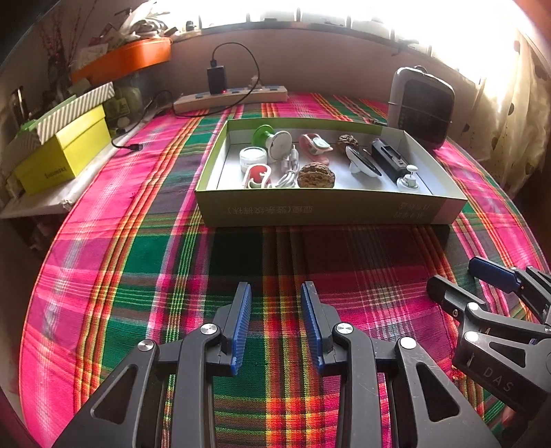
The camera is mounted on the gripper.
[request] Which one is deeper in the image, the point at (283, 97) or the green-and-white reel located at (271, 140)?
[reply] My answer is the point at (283, 97).
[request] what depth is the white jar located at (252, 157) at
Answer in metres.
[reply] I'd say 0.195 m.
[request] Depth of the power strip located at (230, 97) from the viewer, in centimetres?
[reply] That's 37.9 cm.
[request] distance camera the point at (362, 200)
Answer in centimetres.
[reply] Looks like 14.0 cm.
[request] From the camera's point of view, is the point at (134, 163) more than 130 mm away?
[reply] Yes.
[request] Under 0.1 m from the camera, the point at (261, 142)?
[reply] No.
